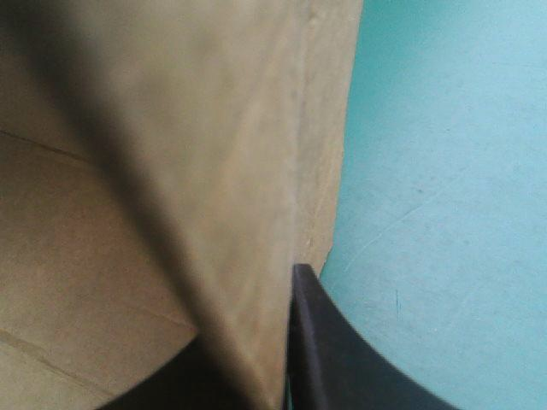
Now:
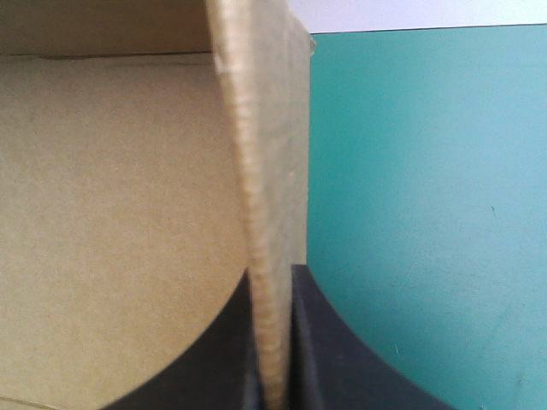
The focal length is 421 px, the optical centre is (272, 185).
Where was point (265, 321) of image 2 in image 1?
moved
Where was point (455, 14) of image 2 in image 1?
out of view
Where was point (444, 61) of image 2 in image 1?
out of view
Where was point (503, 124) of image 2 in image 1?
out of view
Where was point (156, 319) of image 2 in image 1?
out of view
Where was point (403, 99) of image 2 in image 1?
out of view
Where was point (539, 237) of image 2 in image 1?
out of view
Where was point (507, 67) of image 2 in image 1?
out of view
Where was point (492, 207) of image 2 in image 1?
out of view
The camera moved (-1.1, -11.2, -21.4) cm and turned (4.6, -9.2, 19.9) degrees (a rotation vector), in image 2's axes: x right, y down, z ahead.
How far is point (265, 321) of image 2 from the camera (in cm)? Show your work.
Same point in image 1: it moved, so can't triangulate
Depth ≈ 8.7 cm
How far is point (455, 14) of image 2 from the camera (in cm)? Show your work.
Same point in image 1: out of view, so can't triangulate
Depth ≈ 49.0 cm
